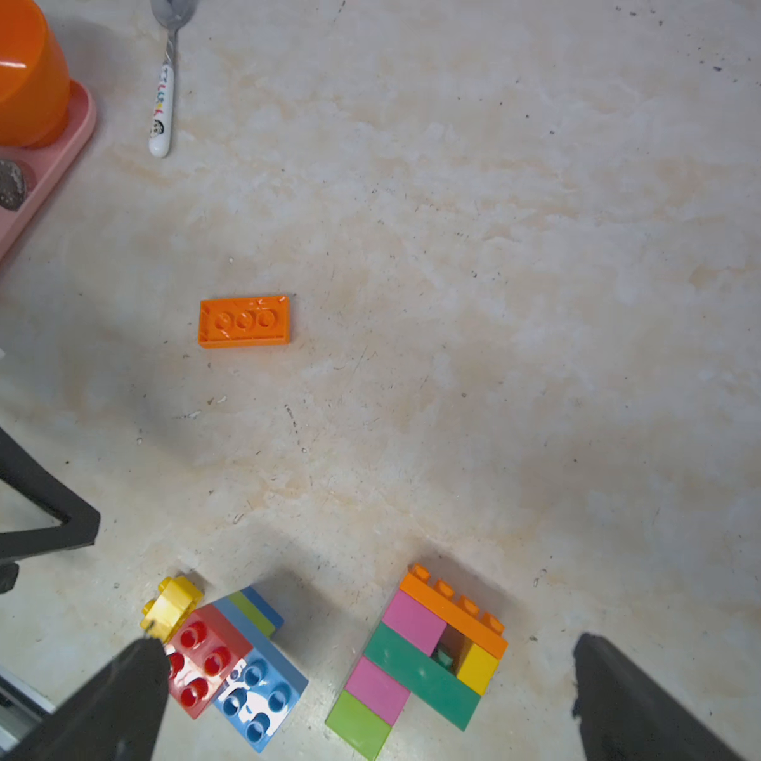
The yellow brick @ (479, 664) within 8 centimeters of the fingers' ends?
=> no
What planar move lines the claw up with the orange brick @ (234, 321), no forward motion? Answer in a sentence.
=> Move 10.0 centimeters to the left and 0.2 centimeters up to align with the orange brick @ (234, 321).
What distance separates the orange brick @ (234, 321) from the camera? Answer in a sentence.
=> It's roughly 30.1 centimeters from the lens.
